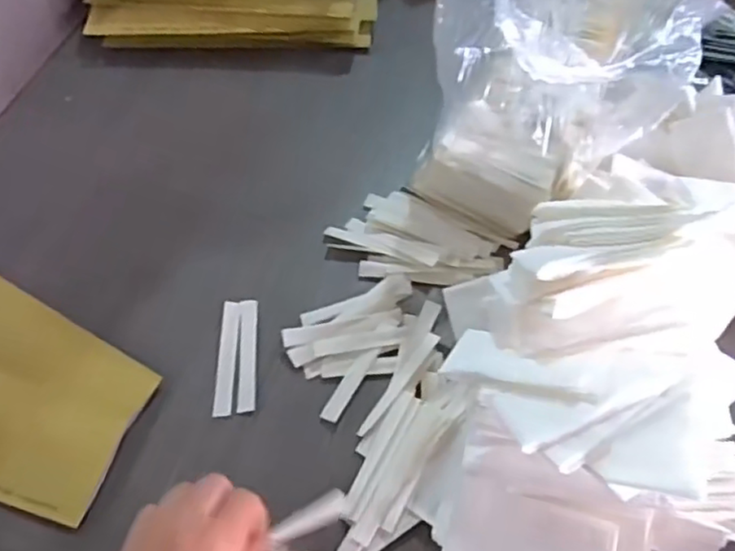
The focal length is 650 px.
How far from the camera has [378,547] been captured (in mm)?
427

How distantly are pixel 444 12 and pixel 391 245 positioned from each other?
0.627 feet

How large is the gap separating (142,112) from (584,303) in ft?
1.547

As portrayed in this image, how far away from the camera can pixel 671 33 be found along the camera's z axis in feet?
1.403

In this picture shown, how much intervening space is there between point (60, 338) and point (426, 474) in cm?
29.6

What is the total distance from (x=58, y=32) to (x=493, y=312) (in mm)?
547

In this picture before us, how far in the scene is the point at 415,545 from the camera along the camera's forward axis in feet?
1.395

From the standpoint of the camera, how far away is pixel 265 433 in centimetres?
47.3

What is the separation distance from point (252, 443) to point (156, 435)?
0.070 meters

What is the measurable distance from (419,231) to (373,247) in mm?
42

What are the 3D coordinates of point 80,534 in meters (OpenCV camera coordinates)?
(-0.189, 0.170, 0.444)

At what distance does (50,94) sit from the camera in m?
0.646

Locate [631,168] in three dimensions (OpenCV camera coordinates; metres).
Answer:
(0.209, -0.085, 0.499)

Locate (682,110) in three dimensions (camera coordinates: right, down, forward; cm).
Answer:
(25.6, -13.5, 51.1)

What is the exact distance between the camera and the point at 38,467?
45.8cm

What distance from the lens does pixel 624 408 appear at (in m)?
0.343

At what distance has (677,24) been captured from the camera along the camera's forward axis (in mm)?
426

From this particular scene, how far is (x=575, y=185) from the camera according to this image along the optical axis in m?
0.485
